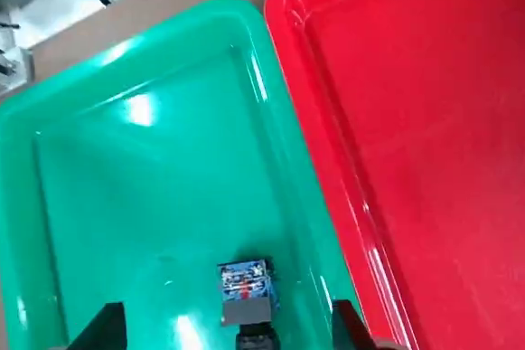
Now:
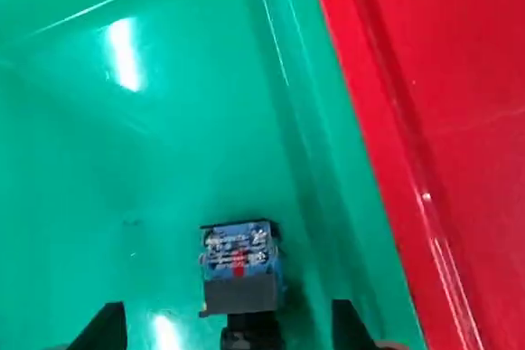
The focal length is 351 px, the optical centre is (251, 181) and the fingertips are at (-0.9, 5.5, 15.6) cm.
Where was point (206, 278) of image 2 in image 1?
[223, 300]
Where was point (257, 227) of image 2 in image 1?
[256, 264]
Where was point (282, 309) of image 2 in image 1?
[277, 319]
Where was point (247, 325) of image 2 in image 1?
[253, 331]
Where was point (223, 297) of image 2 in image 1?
[235, 313]
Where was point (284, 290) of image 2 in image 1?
[277, 306]
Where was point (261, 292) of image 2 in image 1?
[261, 309]
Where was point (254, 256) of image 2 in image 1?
[255, 284]
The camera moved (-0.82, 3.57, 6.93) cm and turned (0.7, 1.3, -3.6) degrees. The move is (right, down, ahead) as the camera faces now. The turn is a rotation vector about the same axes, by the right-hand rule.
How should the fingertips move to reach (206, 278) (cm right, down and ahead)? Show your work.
Match in image 1: (223, 300)
Lens distortion: small
Corrected for the turn = (223, 300) rotated by (-0.7, -1.3, 3.6) degrees = (207, 303)
Parallax in y = 303 - 278 = 25 px
Pixels from centre = 303 - 181 = 122 px
Depth = (focal length · move down - pixels from centre · move ahead) / parallax = (351 · 3.57 - 122 · 6.93) / 25 = (1253.07 - 845.46) / 25 = 407.61 / 25 = 16.3 cm
Right of the camera = (x - centre x) · depth / focal length = (206 - 251) · 16.3 / 351 = -2.1 cm
Down from the camera = (y - centre y) · depth / focal length = (278 - 181) · 16.3 / 351 = 4.5 cm
From the fingertips = (right, down, depth) - fingertips = (-2.1, 4.5, 16.3) - (-0.9, 5.5, 15.6) = (-1.2, -1.0, 0.7) cm
Is that point where the fingertips would close? maybe
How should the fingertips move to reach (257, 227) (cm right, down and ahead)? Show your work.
Match in image 1: (256, 264)
Lens distortion: small
Corrected for the turn = (256, 264) rotated by (-0.7, -1.3, 3.6) degrees = (243, 268)
Parallax in y = 268 - 227 = 41 px
Pixels from centre = 268 - 181 = 87 px
Depth = (focal length · move down - pixels from centre · move ahead) / parallax = (351 · 3.57 - 87 · 6.93) / 41 = (1253.07 - 602.91) / 41 = 650.16 / 41 = 15.9 cm
Right of the camera = (x - centre x) · depth / focal length = (257 - 251) · 15.9 / 351 = 0.3 cm
Down from the camera = (y - centre y) · depth / focal length = (227 - 181) · 15.9 / 351 = 2.1 cm
From the fingertips = (right, down, depth) - fingertips = (0.3, 2.1, 15.9) - (-0.9, 5.5, 15.6) = (1.2, -3.4, 0.3) cm
Is that point where the fingertips would close? no
